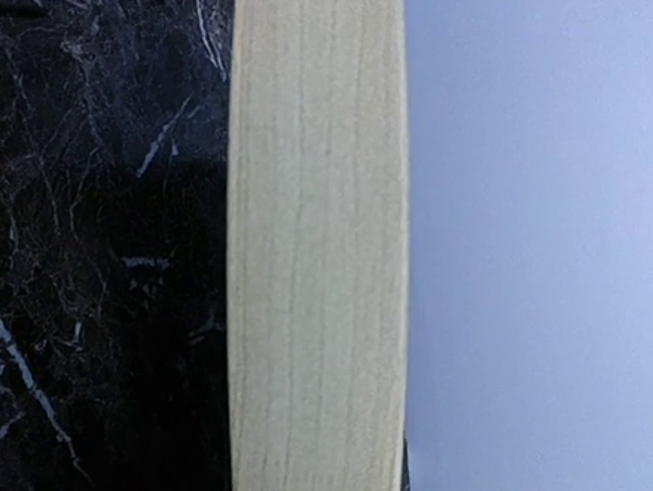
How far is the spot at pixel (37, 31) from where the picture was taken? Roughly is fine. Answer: 0.24 m
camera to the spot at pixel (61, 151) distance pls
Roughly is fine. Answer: 0.25 m
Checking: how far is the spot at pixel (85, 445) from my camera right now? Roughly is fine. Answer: 0.24 m
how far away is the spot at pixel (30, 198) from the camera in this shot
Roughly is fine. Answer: 0.23 m
